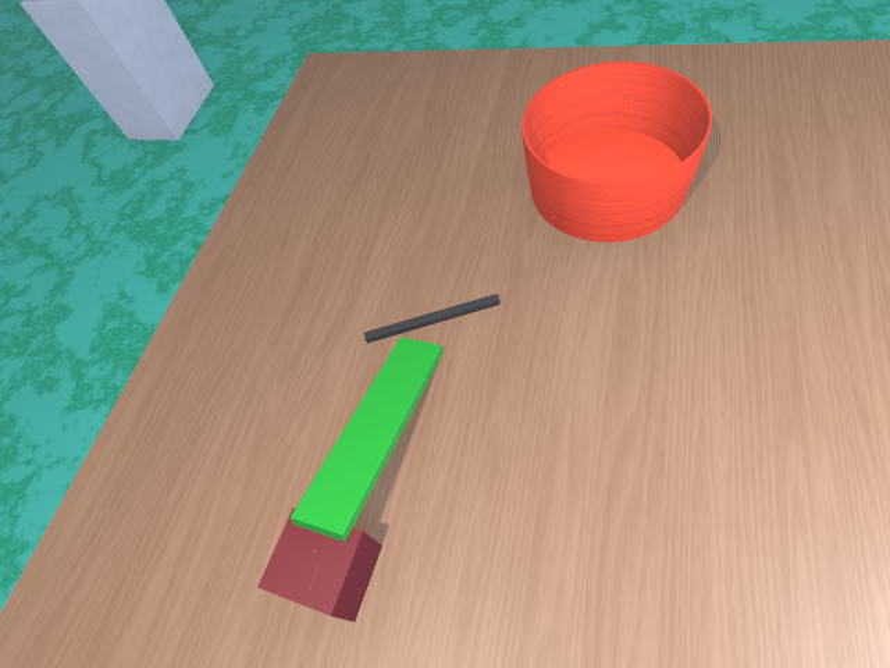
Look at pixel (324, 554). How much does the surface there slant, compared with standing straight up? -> 90°
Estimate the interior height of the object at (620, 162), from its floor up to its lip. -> 7.8 cm
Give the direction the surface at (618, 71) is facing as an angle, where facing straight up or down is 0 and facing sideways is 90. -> 88°
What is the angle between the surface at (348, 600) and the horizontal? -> 90°
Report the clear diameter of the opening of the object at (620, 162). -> 16.7 cm
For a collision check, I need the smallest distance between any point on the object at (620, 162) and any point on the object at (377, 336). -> 10.1 cm
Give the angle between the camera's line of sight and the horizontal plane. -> 57°
